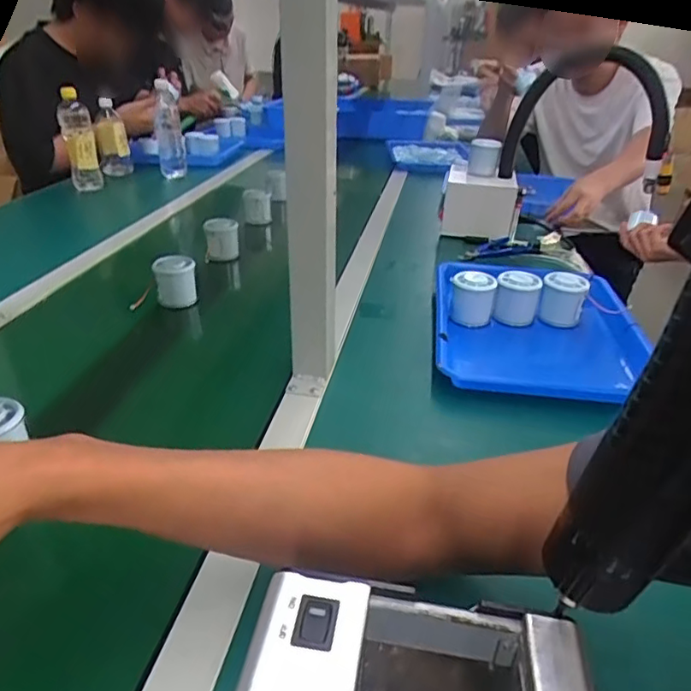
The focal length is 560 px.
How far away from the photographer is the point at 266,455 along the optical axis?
0.346 meters

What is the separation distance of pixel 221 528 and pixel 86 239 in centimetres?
138.5

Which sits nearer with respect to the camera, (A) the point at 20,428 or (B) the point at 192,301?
(A) the point at 20,428

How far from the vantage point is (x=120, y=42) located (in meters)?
1.459

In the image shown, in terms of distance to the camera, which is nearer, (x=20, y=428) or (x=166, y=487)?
(x=166, y=487)

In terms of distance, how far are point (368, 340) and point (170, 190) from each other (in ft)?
3.138

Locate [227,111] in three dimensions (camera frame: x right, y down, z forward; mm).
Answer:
(-452, -892, 2118)

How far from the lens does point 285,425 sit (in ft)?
1.964

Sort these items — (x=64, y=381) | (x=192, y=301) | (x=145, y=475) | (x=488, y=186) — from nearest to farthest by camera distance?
1. (x=145, y=475)
2. (x=192, y=301)
3. (x=488, y=186)
4. (x=64, y=381)

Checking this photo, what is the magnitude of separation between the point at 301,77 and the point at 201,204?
1.038 metres

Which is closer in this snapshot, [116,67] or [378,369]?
[378,369]

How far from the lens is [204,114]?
2069 mm

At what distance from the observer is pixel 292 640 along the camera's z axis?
20.3cm

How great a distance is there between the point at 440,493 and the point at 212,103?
6.712ft

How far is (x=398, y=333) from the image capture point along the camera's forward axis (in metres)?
0.732

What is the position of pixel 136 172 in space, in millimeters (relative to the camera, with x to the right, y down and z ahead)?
(-551, -456, 1463)

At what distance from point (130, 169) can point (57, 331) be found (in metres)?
0.487

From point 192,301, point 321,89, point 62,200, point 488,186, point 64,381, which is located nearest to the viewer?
point 321,89

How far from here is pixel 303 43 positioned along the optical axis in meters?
0.457

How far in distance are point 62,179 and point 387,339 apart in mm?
1070

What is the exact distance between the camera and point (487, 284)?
719 mm

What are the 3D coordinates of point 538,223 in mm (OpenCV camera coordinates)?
(373, -236, 1075)

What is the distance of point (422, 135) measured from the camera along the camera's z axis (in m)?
1.847
